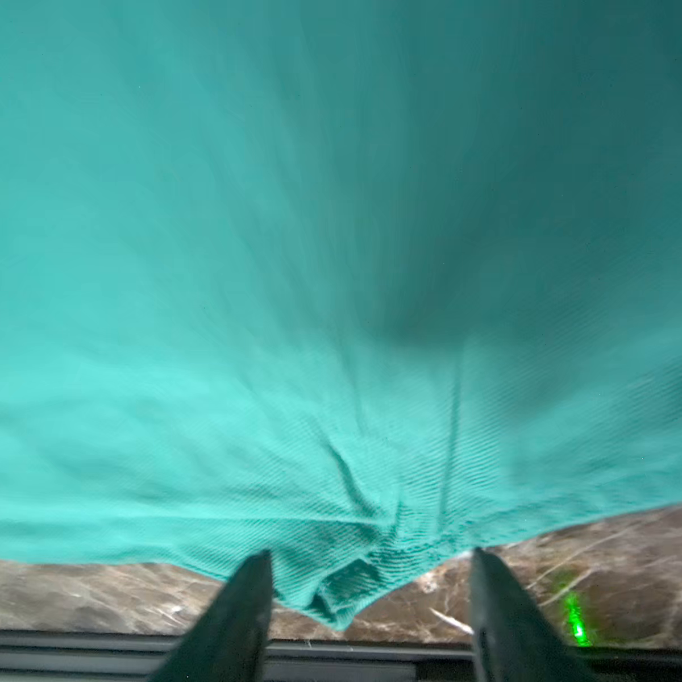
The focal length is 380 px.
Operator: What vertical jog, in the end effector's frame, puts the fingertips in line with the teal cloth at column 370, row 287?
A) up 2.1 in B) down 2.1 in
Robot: A
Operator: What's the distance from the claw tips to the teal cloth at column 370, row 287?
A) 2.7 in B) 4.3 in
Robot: A
